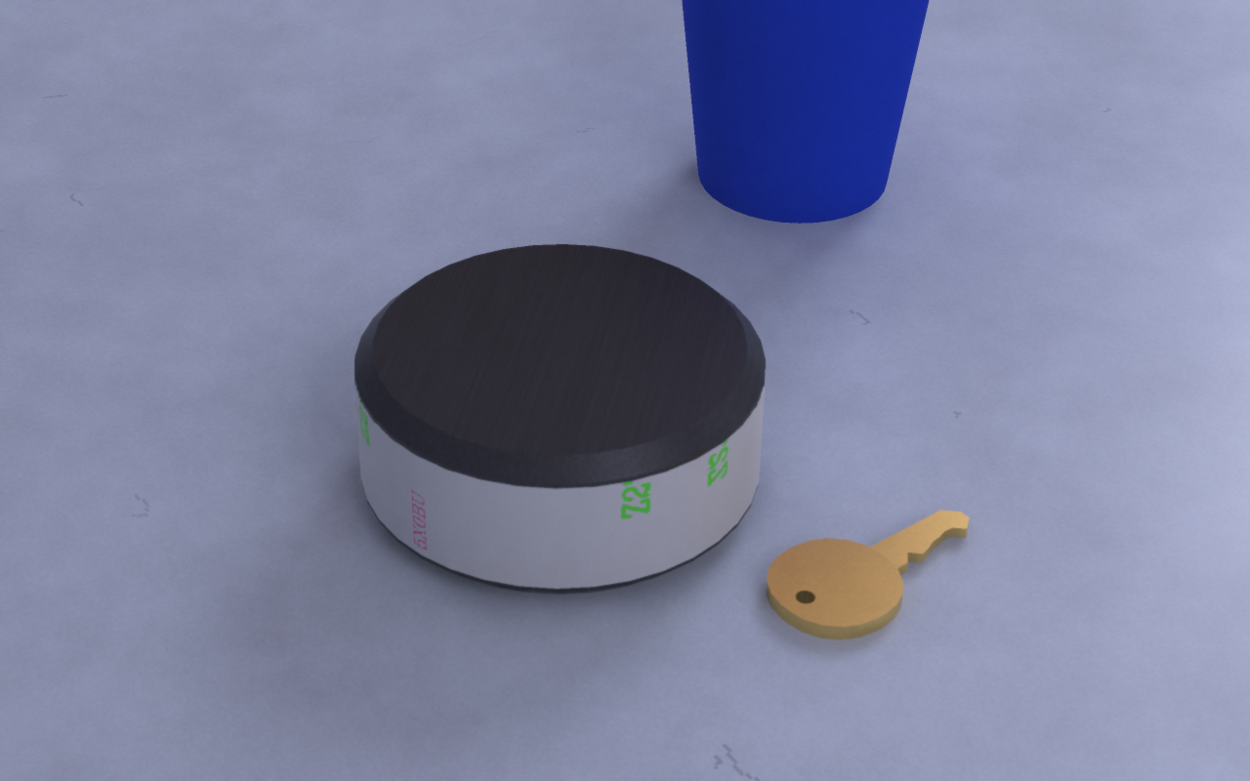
Q: Estimate the camera's range to the key at [853, 578]. Use a full sentence.
A: The z-distance from the camera to the key at [853, 578] is 17.7 inches.
Q: Which object, point [924, 183] or point [759, 439], has more distance to the camera? Use a full sentence.
A: Between point [759, 439] and point [924, 183], the one that lies farther from the camera is point [924, 183].
Q: Which object lies further away from the lens, point [921, 46] or the can at [560, 418]? Use a full sentence.
A: For point [921, 46] versus the can at [560, 418], the deeper object is point [921, 46].
Q: I'm wondering how far the can at [560, 418] is from the key at [853, 578]. Use a full sentence.
A: Measured point to point, the key at [853, 578] and the can at [560, 418] are 2.7 inches apart.
